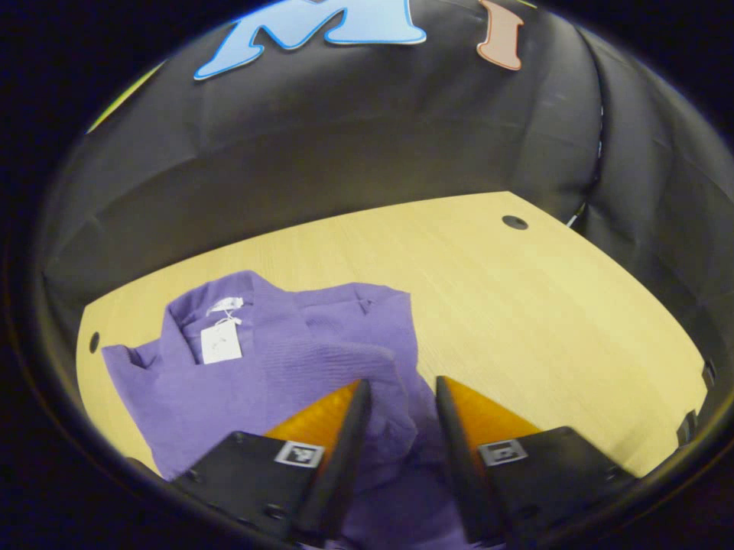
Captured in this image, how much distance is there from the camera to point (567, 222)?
529 millimetres

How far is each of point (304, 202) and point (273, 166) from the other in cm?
9.9

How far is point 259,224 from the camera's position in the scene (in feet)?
1.357

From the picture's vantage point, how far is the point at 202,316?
9.91 inches

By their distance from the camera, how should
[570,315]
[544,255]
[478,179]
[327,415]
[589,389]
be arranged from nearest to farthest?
[327,415] < [589,389] < [570,315] < [544,255] < [478,179]

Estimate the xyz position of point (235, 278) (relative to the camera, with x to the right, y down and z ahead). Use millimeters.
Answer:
(-167, 4, 279)

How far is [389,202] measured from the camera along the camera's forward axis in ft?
1.532

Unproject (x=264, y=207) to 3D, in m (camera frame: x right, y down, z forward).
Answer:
(-0.186, -0.135, 0.395)

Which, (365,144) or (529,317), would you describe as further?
(365,144)

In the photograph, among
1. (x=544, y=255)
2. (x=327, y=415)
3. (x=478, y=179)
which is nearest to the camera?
(x=327, y=415)

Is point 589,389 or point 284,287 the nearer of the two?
point 589,389

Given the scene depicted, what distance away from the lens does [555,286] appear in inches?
10.71

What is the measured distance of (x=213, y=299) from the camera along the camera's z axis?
0.883ft

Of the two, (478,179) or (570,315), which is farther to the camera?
(478,179)

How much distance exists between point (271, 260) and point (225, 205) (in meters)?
0.154

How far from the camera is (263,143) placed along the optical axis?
1.033 feet

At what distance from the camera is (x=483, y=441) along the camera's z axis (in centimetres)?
6.6

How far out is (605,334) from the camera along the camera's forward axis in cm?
19.8

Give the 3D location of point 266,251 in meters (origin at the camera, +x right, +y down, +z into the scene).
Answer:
(-0.165, -0.043, 0.375)

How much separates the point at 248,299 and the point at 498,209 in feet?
1.607

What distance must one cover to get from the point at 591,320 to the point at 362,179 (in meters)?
0.454

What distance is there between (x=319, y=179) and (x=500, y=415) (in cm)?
43.1

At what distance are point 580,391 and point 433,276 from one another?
0.243 meters
